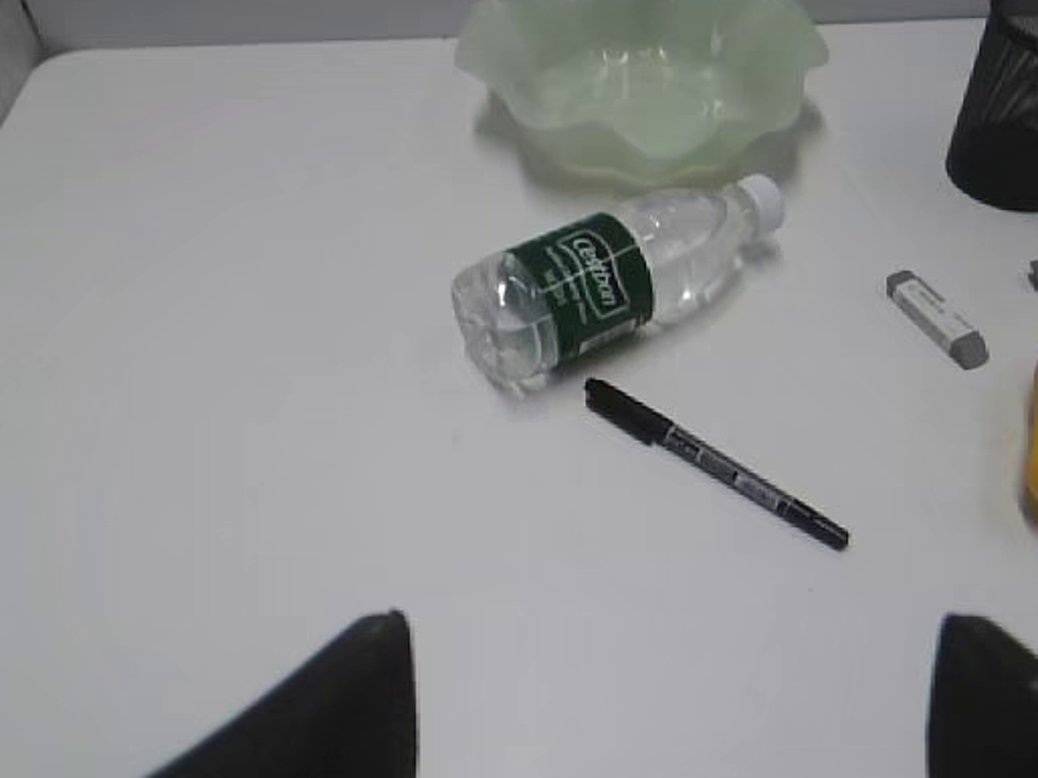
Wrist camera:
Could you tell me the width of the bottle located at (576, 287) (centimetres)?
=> Around 5.3 cm.
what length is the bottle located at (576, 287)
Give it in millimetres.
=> Around 175 mm.
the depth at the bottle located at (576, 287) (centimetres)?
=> Around 44.4 cm.
